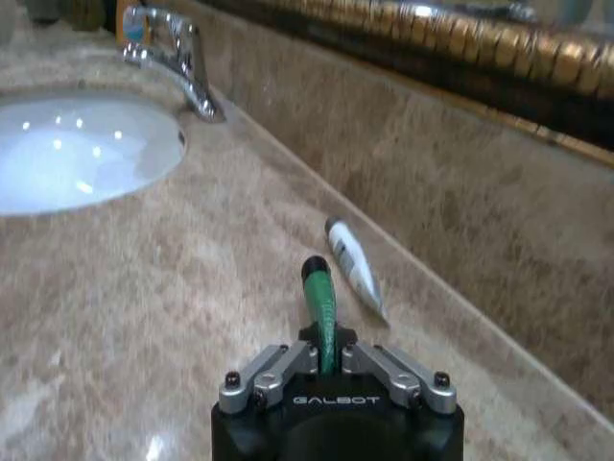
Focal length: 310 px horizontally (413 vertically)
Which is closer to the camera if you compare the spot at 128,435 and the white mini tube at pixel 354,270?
spot at 128,435
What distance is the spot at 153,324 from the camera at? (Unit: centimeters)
24.6
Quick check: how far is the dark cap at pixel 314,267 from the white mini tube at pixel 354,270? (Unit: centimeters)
5.2
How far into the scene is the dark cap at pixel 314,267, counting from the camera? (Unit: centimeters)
25.3
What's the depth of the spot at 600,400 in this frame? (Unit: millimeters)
227
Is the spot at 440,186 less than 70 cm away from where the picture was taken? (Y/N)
Y
